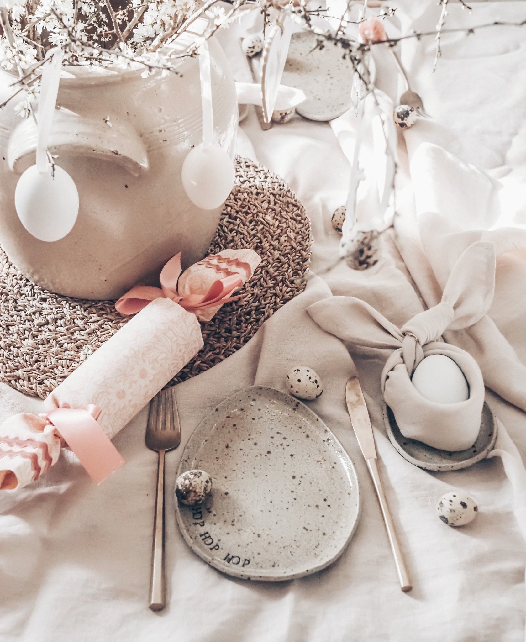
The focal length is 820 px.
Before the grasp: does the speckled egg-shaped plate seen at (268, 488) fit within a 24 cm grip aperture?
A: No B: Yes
B: Yes
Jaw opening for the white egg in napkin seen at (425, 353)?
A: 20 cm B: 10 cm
B: 10 cm
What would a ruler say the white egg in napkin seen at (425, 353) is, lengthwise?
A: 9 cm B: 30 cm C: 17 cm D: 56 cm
C: 17 cm
